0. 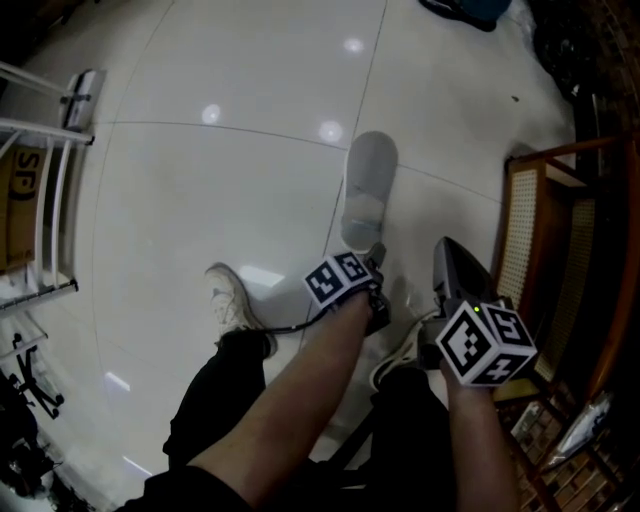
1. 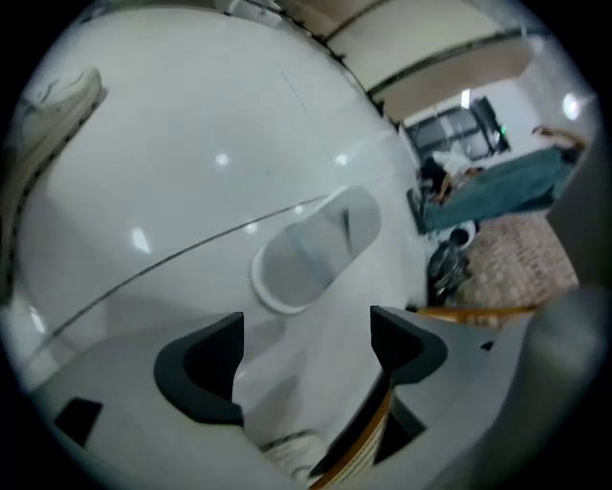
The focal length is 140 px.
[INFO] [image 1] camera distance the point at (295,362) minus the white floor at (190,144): 35 millimeters.
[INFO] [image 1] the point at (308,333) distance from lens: 192 millimeters.
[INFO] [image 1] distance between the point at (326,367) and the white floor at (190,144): 391 millimeters.
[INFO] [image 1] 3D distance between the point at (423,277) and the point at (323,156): 761 millimeters.
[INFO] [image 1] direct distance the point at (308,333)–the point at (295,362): 46 millimeters.
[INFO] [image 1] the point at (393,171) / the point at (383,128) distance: 520 millimeters.
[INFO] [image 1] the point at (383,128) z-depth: 812 millimeters.
